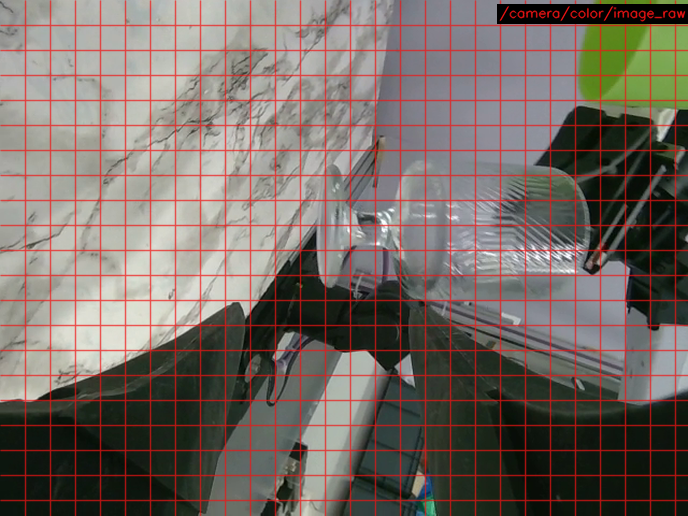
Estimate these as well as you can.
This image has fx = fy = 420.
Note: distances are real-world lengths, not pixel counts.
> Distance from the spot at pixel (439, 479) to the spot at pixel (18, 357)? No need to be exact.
16 cm
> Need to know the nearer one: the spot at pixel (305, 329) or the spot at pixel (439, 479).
the spot at pixel (439, 479)
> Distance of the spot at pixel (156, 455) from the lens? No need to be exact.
8 cm
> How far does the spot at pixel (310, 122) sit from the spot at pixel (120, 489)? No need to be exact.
33 cm
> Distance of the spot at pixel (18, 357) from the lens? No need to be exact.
16 cm
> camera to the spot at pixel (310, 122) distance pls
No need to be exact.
36 cm
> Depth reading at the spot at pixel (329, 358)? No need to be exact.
89 cm
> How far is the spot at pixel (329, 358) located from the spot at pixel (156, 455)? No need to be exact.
83 cm
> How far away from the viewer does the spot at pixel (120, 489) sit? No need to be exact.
7 cm
